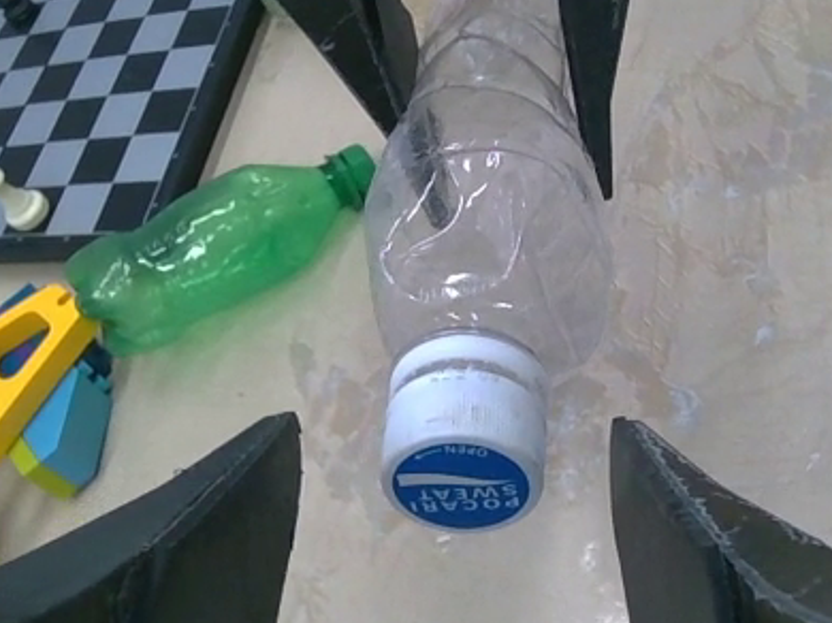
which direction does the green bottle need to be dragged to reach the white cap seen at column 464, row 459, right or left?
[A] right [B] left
[A] right
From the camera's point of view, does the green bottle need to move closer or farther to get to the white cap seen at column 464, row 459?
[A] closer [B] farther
[A] closer
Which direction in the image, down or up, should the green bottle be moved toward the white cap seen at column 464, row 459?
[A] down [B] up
[A] down
